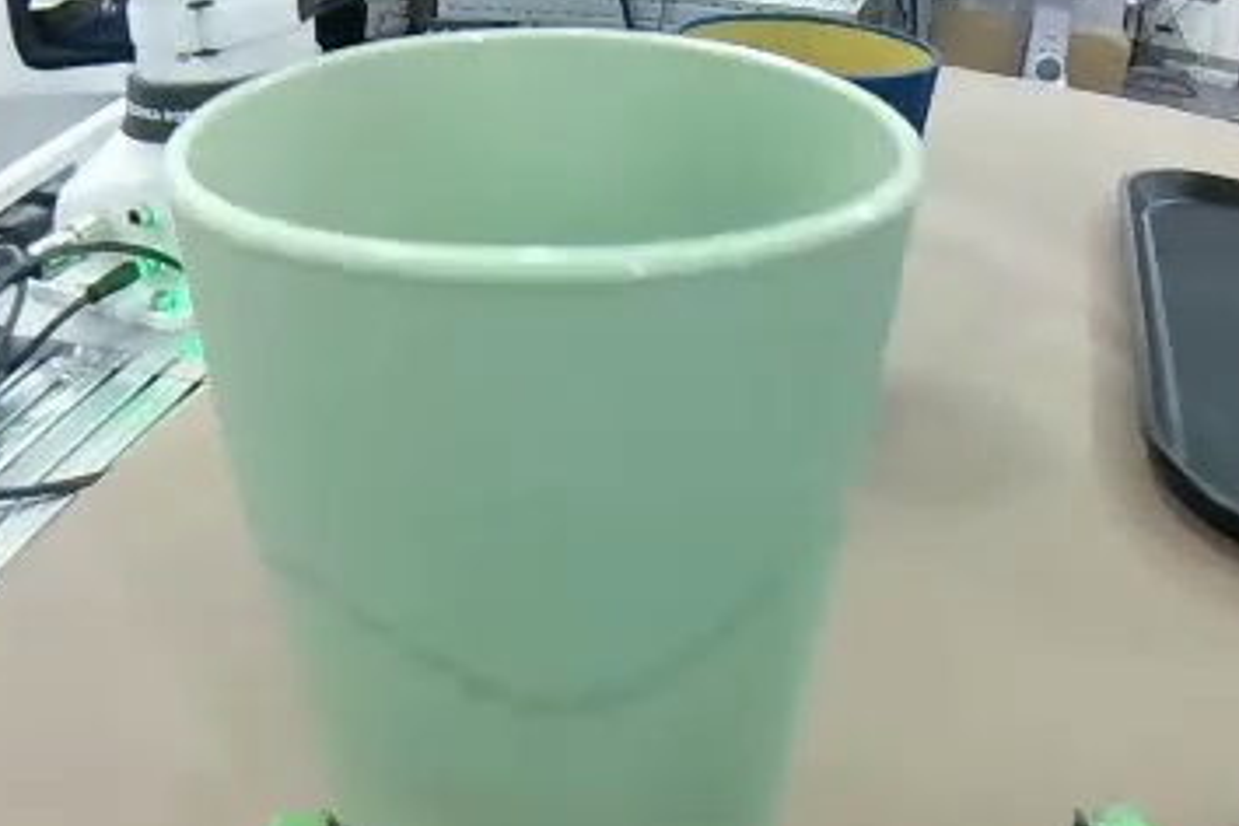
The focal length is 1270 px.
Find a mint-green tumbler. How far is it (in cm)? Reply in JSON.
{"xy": [544, 295], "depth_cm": 10.6}
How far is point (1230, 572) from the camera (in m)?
0.35
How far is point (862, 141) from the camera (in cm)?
15.4
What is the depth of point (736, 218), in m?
0.18
